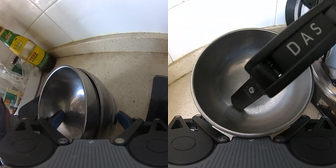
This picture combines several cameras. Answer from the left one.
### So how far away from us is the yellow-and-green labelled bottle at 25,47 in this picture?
Looking through the camera, the yellow-and-green labelled bottle at 25,47 is about 247 mm away.

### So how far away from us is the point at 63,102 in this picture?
Looking through the camera, the point at 63,102 is about 151 mm away.

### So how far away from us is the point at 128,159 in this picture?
Looking through the camera, the point at 128,159 is about 34 mm away.

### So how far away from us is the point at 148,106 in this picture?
Looking through the camera, the point at 148,106 is about 128 mm away.

